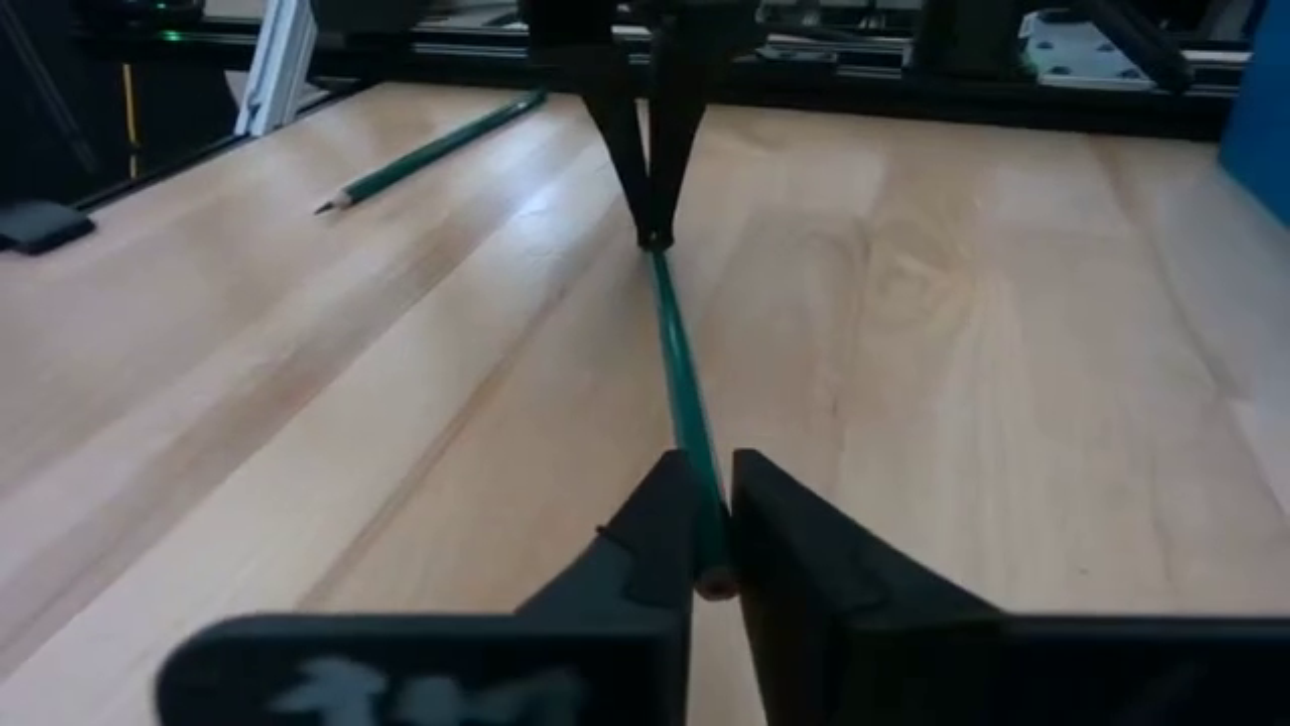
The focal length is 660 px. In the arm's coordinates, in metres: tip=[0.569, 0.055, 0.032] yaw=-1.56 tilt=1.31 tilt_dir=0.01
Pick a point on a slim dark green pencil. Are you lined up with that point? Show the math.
Slim dark green pencil: pixel (714, 573)
Going straight down, the gripper lands at: (706, 599)
Offset right in the picture ≈ -0.001 m
Offset up in the picture ≈ -0.021 m, after correcting for the viewing angle (in raw pixels, the point is above the landing spot)
Picture right, in the arm's axes = (cos(yaw), sin(yaw)) = (cos(-1.56), sin(-1.56)) = (0.011, -1.000)
Picture up, in the arm's axes = (-sin(yaw), cos(yaw)) = (1.000, 0.011)
Move = offset right × picture right + offset up × picture up = -0.001 × (0.011, -1.000) + (-0.021) × (1.000, 0.011) = (-0.021, 0.001) m
Goal = tip + move = (0.569, 0.055) + (-0.021, 0.001) = (0.548, 0.056) m
Distance to move = √((-0.021)² + 0.001²) = 0.021 m
Lined up (within 0.02 m)? 0.021 ≥ 0.02, so no
